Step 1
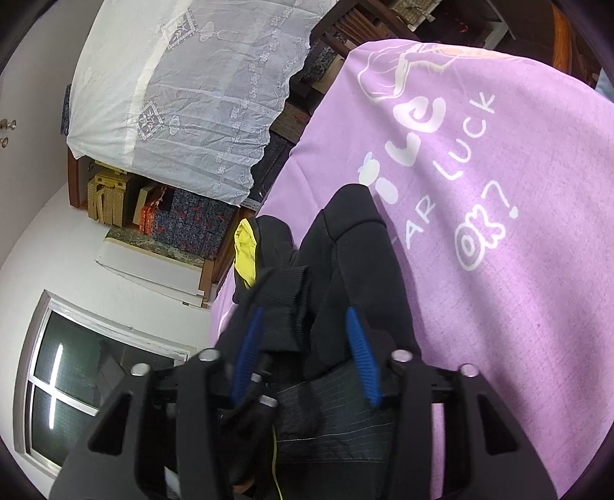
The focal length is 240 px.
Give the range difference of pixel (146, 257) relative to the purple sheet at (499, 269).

1.267 m, approximately.

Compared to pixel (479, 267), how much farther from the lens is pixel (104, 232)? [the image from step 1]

Depth difference is 1.134 m.

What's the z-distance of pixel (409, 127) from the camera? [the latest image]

About 0.183 m.

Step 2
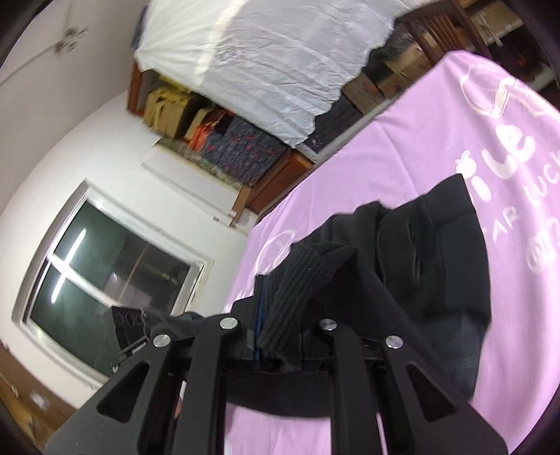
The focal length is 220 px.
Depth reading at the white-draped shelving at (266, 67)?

Estimated at 0.779 m.

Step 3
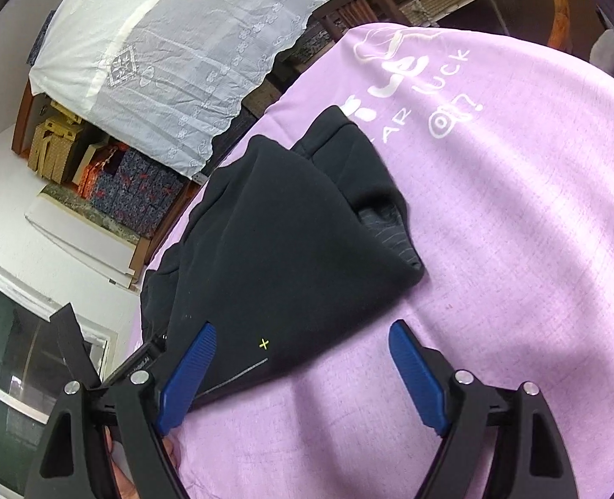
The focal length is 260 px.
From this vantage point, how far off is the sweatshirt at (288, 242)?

I'd say 0.157 m.

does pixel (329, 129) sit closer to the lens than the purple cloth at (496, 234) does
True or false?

false

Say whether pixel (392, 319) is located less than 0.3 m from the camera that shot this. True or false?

true

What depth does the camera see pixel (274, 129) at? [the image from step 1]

Around 0.995 m.

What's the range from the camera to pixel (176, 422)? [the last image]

About 0.062 m.

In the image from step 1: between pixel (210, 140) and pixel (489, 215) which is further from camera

Pixel (210, 140) is the farther one.

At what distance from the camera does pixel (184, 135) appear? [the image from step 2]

1.480 m from the camera.

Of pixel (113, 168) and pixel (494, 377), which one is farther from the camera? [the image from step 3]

Pixel (113, 168) is more distant.

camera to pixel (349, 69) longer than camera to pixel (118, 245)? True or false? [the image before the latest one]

false

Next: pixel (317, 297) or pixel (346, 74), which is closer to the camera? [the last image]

The closer one is pixel (317, 297).

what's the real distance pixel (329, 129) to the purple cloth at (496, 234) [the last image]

Just about 0.164 m.

